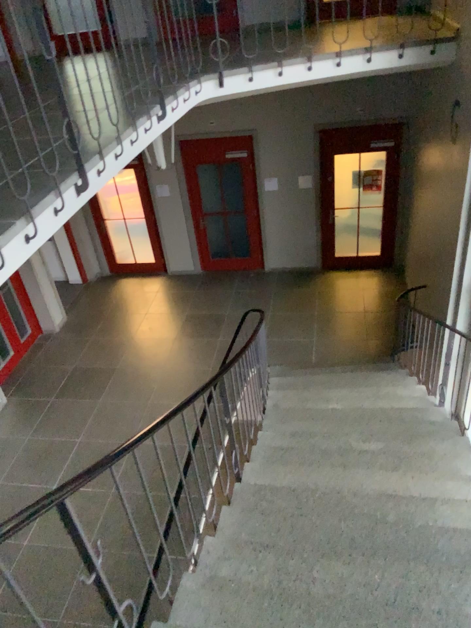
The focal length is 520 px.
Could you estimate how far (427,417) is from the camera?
14.8ft

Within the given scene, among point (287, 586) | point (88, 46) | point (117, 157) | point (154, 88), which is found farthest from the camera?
point (154, 88)

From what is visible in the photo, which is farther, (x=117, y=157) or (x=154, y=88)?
(x=154, y=88)

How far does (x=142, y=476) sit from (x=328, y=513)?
1.42m

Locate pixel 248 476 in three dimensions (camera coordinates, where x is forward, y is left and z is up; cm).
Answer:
(334, -9, -109)

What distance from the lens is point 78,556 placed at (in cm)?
151

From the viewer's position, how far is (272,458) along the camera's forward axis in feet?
12.0

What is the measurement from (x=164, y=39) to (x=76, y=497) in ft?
11.7

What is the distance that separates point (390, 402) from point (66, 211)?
3486 millimetres

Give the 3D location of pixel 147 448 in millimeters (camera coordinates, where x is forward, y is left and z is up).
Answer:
(1958, 330, -535)

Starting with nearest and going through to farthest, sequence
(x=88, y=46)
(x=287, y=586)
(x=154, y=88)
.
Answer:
1. (x=287, y=586)
2. (x=88, y=46)
3. (x=154, y=88)

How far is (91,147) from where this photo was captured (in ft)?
10.2

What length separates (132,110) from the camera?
351cm

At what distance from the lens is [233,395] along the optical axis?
356cm

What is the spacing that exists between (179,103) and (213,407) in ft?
8.55

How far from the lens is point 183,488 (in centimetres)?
234

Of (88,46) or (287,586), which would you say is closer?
(287,586)

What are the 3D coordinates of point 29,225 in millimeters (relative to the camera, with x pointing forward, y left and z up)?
(2449, 969, 385)

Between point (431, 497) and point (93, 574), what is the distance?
84.6 inches

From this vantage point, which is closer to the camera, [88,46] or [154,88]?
[88,46]

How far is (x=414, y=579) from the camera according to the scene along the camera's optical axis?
2332 mm

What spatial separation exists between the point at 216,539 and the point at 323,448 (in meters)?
1.42

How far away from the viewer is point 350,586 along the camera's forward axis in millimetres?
2254
